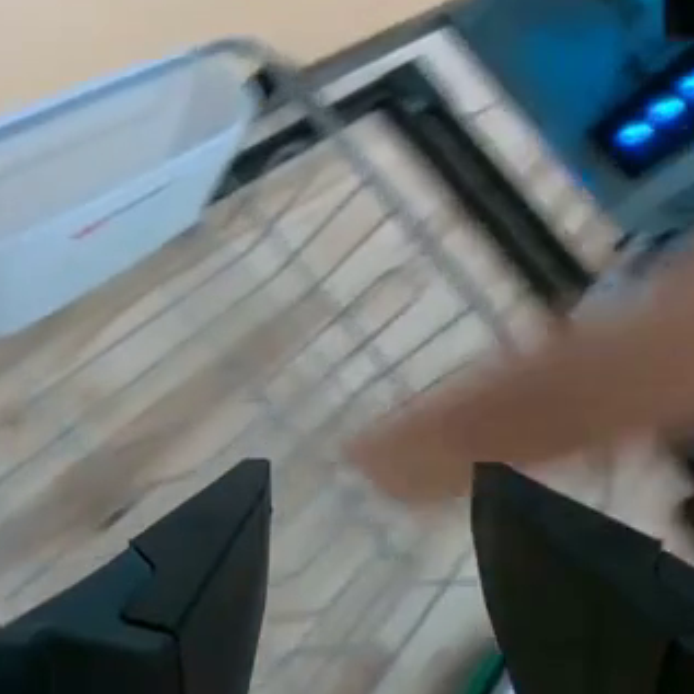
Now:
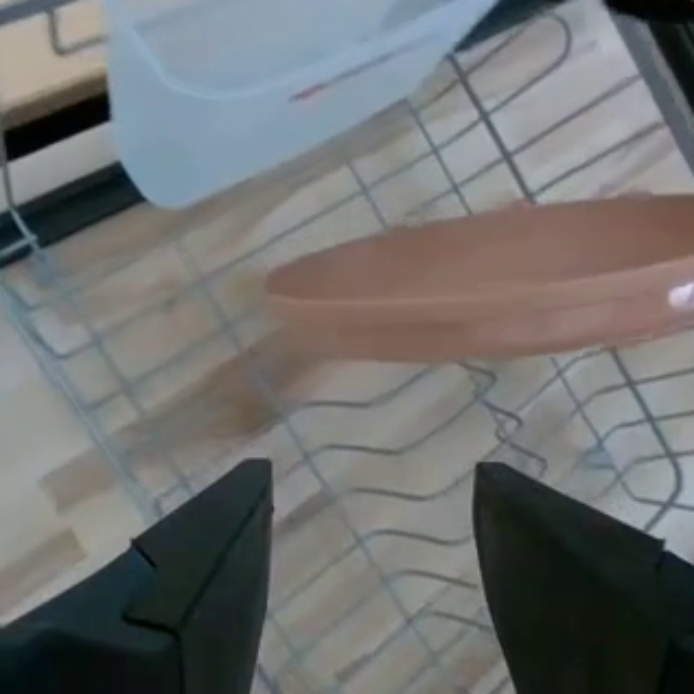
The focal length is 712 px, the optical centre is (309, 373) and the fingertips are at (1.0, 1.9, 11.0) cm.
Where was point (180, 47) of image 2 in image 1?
out of view
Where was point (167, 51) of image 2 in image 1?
out of view
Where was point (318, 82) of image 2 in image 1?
[95, 220]
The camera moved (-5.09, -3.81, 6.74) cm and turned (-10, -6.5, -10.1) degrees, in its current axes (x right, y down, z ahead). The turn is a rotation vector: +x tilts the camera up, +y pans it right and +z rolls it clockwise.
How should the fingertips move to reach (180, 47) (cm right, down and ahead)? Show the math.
In image 1: out of view, so can't triangulate
Depth ≈ 27.1 cm
Right of the camera = (x - centre x) × depth / focal length = (180 - 309) × 27.1 / 712 = -4.9 cm
Down from the camera = (y - centre y) × depth / focal length = (47 - 373) × 27.1 / 712 = -12.4 cm
From the fingertips = (right, down, depth) - fingertips = (-4.9, -12.4, 27.1) - (1.0, 1.9, 11.0) = (-5.9, -14.3, 16.1) cm
Is that point where the fingertips would close? no
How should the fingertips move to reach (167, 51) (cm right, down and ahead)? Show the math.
In image 1: out of view, so can't triangulate
Depth ≈ 26.8 cm
Right of the camera = (x - centre x) × depth / focal length = (167 - 309) × 26.8 / 712 = -5.3 cm
Down from the camera = (y - centre y) × depth / focal length = (51 - 373) × 26.8 / 712 = -12.1 cm
From the fingertips = (right, down, depth) - fingertips = (-5.3, -12.1, 26.8) - (1.0, 1.9, 11.0) = (-6.3, -14.0, 15.8) cm
Is that point where the fingertips would close? no
